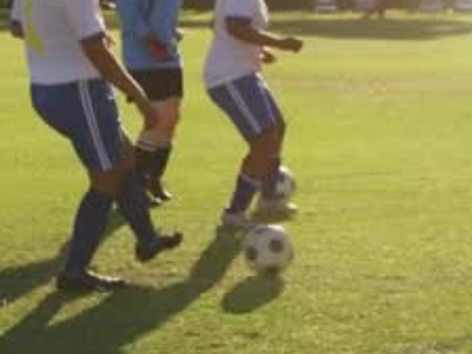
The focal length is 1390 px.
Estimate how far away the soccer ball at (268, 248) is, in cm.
735.5
